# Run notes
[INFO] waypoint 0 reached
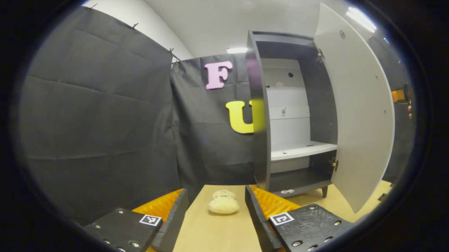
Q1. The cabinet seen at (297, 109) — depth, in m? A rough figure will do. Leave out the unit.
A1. 0.75

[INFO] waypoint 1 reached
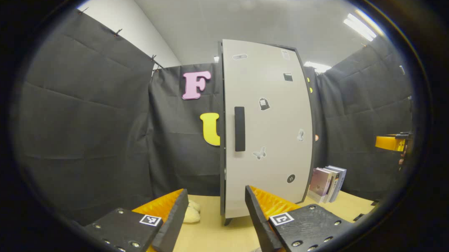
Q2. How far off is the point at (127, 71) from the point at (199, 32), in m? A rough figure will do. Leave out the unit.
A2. 1.92

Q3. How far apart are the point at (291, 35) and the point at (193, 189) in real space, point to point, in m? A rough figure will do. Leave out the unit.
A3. 3.02

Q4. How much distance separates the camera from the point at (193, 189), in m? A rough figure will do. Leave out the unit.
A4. 1.01

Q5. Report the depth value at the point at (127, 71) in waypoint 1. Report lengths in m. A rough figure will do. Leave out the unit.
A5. 0.83

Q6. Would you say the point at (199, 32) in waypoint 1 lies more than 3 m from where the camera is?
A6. No

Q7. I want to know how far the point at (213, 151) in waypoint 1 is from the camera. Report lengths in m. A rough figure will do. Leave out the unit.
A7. 1.07

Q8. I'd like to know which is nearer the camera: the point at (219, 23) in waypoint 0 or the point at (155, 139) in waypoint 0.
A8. point at (155, 139) in waypoint 0

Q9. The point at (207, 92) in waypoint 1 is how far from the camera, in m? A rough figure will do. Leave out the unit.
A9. 1.27

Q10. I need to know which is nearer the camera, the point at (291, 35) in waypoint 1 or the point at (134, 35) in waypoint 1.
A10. point at (134, 35) in waypoint 1

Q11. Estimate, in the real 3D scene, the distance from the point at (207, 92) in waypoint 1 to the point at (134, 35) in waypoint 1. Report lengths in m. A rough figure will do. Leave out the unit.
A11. 1.48

